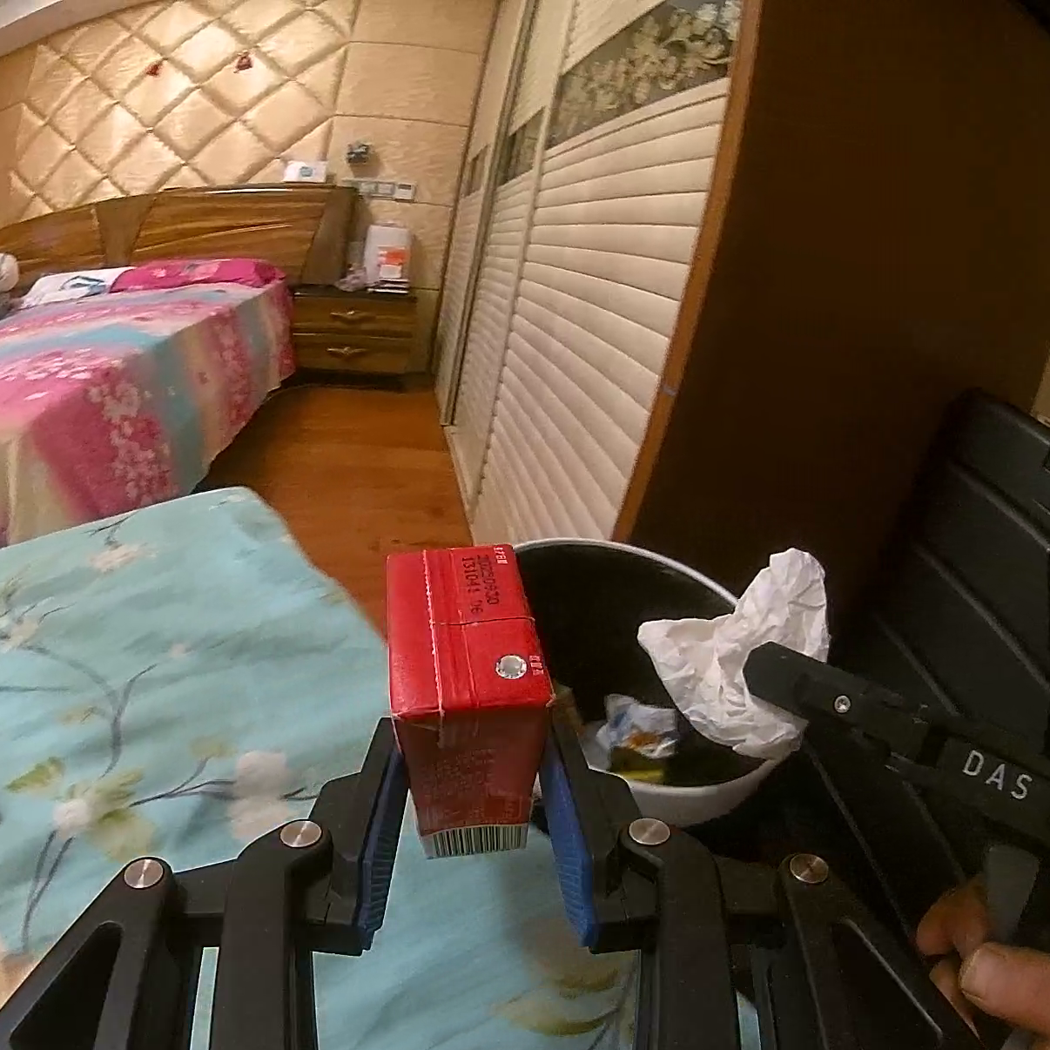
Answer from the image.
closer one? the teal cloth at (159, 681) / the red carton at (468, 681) The red carton.
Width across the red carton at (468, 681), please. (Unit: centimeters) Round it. Roughly 3 cm.
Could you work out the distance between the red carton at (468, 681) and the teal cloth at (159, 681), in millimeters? Roughly 208 mm.
